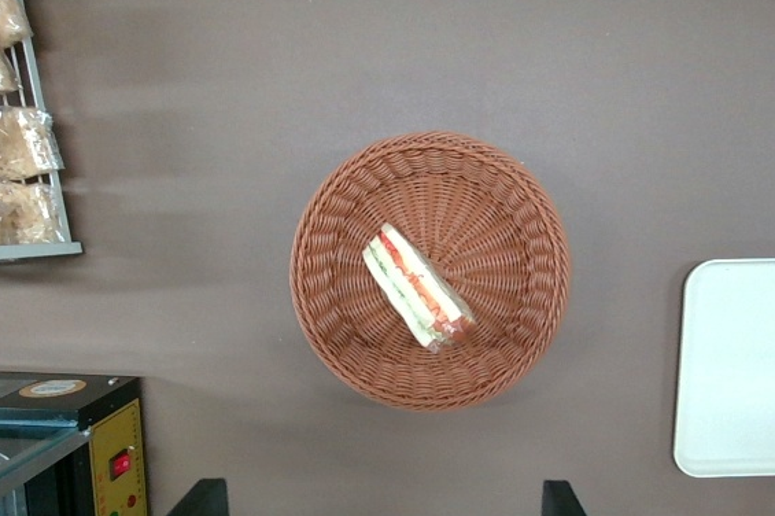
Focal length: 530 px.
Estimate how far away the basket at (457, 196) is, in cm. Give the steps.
Real span ≈ 28.9 cm
Edges: (291, 271), (569, 271)
Span in the image = 569 - 291 = 278 px
Depth = focal length * real span / span in the image = 530 * 28.9 / 278 = 55.1 cm
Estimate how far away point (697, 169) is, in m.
0.585
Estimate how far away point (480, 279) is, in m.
0.596
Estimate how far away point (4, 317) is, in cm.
62.4
